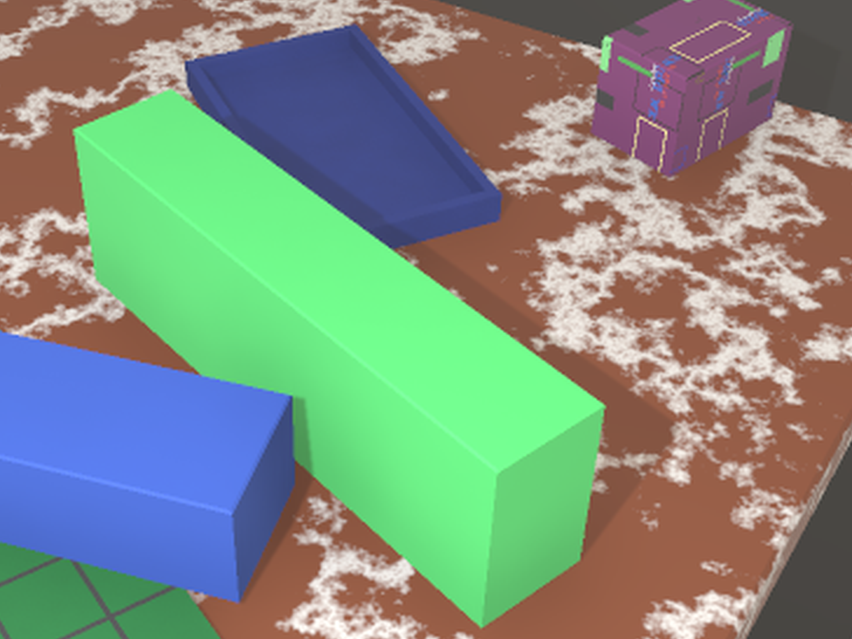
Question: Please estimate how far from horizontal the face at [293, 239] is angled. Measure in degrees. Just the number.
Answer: 0

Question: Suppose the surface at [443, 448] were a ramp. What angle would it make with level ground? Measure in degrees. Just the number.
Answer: 89

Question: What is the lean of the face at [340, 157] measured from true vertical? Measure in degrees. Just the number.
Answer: 90

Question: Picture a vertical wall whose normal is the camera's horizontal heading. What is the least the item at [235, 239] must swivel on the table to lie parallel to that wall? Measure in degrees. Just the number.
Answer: 48

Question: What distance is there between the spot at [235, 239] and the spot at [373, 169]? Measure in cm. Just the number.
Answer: 15

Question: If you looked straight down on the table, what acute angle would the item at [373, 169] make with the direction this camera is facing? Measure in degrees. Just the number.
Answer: 27

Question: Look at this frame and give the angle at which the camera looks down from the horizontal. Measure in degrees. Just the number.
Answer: 40

